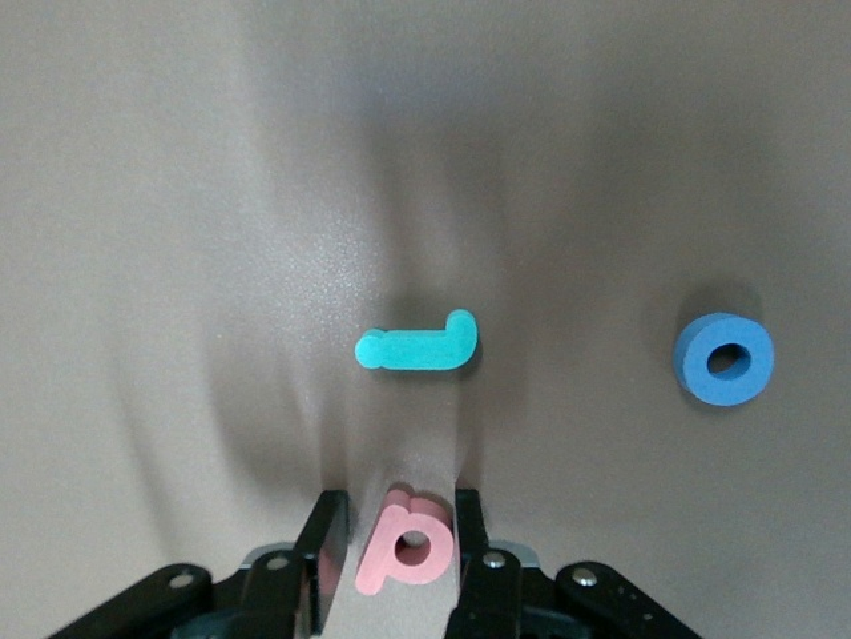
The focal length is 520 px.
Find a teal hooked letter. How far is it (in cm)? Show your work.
Location: (419, 346)
Edges: (359, 362), (478, 334)
Size in the image = √((478 − 359)² + (362 − 334)²) = 122 px
Physical size ≈ 3.3 cm
Distance = focal length × physical size ÷ size in the image = 520 × 3.3 ÷ 122 = 14.1 cm
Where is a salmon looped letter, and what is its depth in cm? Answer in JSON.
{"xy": [406, 546], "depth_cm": 16.0}
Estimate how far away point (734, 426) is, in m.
0.150
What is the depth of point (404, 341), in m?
0.141
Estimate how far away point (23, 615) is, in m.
0.173
